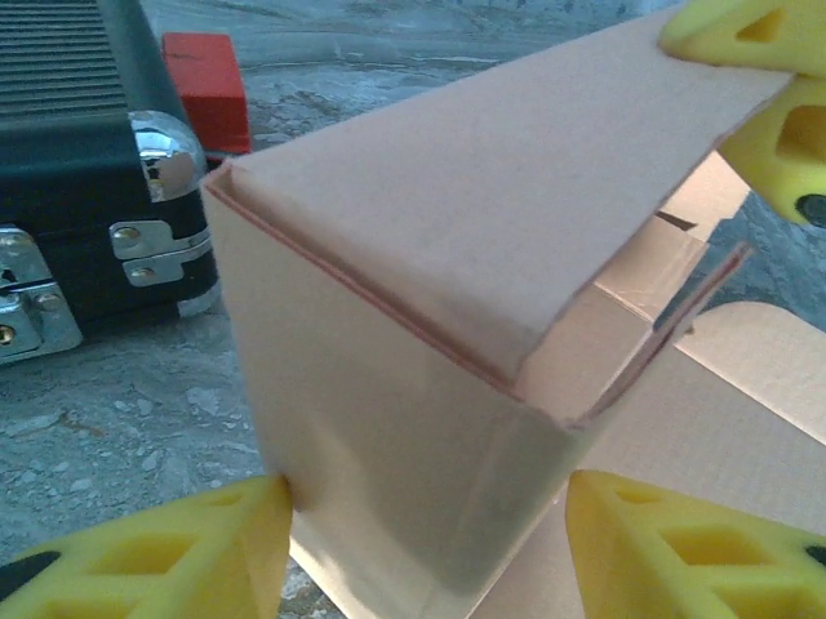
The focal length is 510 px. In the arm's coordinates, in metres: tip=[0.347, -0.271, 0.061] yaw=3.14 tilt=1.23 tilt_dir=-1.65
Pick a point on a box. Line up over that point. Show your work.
Box: pixel (394, 366)
Going straight down, the gripper lands at: (391, 571)
Error right in the picture ≈ -0.013 m
Error up in the picture ≈ -0.007 m (measured parallel to the ground, though from here the point appears above the landing spot)
Picture right, in the arm's axes = (cos(yaw), sin(yaw)) = (cos(3.14), sin(3.14)) = (-1.000, 0.002)
Picture up, in the arm's axes = (-sin(yaw), cos(yaw)) = (-0.002, -1.000)
Move = error right × picture right + error up × picture up = -0.013 × (-1.000, 0.002) + (-0.007) × (-0.002, -1.000) = (0.013, 0.007) m
Target = tip + move = (0.347, -0.271) + (0.013, 0.007) = (0.360, -0.264) m
Distance to move = √(0.013² + 0.007²) = 0.015 m
Lined up before the move (within 0.02 m)? 0.015 < 0.02, so yes
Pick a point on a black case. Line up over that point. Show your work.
Black case: pixel (105, 235)
Going straight down, the gripper lands at: (391, 571)
Error right in the picture ≈ -0.078 m
Error up in the picture ≈ 0.055 m
Picture right, in the arm's axes = (cos(yaw), sin(yaw)) = (cos(3.14), sin(3.14)) = (-1.000, 0.002)
Picture up, in the arm's axes = (-sin(yaw), cos(yaw)) = (-0.002, -1.000)
Move = error right × picture right + error up × picture up = -0.078 × (-1.000, 0.002) + 0.055 × (-0.002, -1.000) = (0.078, -0.055) m
Target = tip + move = (0.347, -0.271) + (0.078, -0.055) = (0.425, -0.326) m
Distance to move = √(0.078² + (-0.055)²) = 0.095 m
Lined up before the move (within 0.02 m)? 0.095 ≥ 0.02, so no
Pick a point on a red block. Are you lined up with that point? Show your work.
Red block: pixel (201, 63)
Going straight down, the gripper lands at: (391, 571)
Error right in the picture ≈ -0.095 m
Error up in the picture ≈ 0.184 m
Picture right, in the arm's axes = (cos(yaw), sin(yaw)) = (cos(3.14), sin(3.14)) = (-1.000, 0.002)
Picture up, in the arm's axes = (-sin(yaw), cos(yaw)) = (-0.002, -1.000)
Move = error right × picture right + error up × picture up = -0.095 × (-1.000, 0.002) + 0.184 × (-0.002, -1.000) = (0.095, -0.184) m
Target = tip + move = (0.347, -0.271) + (0.095, -0.184) = (0.442, -0.455) m
Distance to move = √(0.095² + (-0.184)²) = 0.207 m
Lined up (within 0.02 m)? 0.207 ≥ 0.02, so no
